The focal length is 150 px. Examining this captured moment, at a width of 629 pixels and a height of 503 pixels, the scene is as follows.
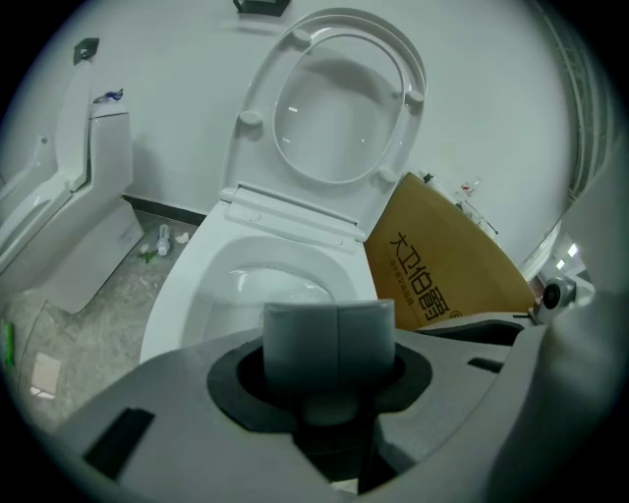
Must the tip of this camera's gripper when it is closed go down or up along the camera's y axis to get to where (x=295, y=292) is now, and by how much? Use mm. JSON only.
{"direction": "down", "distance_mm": 63}

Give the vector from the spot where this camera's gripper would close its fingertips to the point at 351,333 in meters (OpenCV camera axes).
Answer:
(0.008, -0.015, -0.047)

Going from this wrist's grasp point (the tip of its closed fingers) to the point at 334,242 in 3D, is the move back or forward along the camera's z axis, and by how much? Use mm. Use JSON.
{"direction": "forward", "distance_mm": 229}

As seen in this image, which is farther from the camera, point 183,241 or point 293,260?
point 183,241

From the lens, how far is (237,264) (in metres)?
0.293

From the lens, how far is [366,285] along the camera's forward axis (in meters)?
0.297

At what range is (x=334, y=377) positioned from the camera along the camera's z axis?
59 millimetres

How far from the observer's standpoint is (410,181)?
0.542 metres

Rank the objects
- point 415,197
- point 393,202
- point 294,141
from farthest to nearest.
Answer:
point 393,202, point 415,197, point 294,141

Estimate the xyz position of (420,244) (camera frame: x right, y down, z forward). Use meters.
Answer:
(0.353, -0.021, 0.444)

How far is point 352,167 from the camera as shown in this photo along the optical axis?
32.0cm

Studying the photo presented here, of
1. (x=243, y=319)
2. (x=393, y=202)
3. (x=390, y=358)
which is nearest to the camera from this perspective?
(x=390, y=358)

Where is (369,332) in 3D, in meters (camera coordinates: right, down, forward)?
(0.025, 0.039, 0.063)

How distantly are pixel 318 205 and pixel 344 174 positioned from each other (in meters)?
0.098

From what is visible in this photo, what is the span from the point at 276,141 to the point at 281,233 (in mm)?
179

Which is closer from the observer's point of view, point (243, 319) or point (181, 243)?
point (243, 319)

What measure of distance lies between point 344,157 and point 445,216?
1.184 feet

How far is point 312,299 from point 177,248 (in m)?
0.739

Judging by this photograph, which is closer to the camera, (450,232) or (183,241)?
(450,232)

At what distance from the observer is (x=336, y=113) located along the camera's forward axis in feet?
0.858

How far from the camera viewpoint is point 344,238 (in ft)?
1.173

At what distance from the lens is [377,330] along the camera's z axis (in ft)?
0.206

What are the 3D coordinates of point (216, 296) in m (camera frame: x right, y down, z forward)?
(-0.185, 0.086, 0.240)

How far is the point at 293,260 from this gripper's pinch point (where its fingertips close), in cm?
24.8

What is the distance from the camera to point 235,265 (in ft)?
0.952

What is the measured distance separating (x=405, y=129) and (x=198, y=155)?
76.7 cm

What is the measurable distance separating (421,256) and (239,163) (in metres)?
0.571
